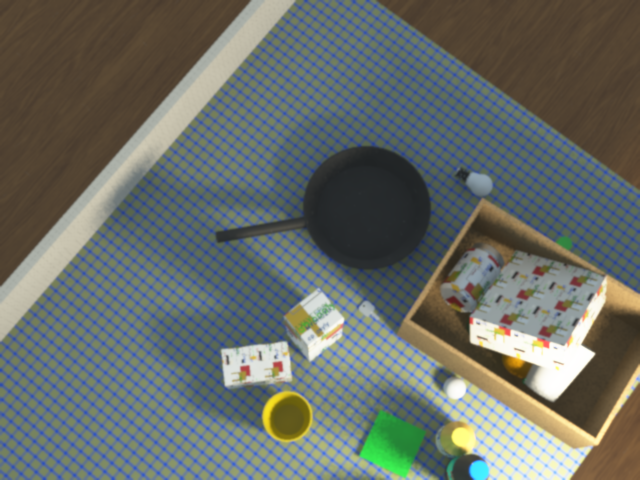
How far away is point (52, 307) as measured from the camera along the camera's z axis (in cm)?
199.2

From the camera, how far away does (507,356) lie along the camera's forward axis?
191.0 centimetres

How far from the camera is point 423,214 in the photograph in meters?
2.004

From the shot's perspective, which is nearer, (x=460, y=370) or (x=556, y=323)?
(x=556, y=323)

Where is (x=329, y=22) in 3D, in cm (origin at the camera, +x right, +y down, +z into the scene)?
(1.9, -43.4, 212.7)

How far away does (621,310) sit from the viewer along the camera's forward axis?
193.4 cm

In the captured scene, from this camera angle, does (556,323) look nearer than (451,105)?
Yes

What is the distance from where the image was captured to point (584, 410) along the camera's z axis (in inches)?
76.59

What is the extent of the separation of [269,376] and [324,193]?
0.377 meters

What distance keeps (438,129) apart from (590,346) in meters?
0.503

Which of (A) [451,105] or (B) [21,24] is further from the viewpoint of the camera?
(B) [21,24]

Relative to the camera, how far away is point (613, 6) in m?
2.963

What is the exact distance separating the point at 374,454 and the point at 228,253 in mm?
462

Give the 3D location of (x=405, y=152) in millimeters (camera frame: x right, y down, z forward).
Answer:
(166, -169, 2063)

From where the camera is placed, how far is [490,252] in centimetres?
189.1

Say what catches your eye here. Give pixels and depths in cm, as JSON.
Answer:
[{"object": "bottle", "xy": [467, 468], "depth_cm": 173.3}, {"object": "bulb", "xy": [475, 181], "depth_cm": 201.1}]

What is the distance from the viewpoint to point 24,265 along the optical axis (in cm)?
187.1

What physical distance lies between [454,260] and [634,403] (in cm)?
96.2
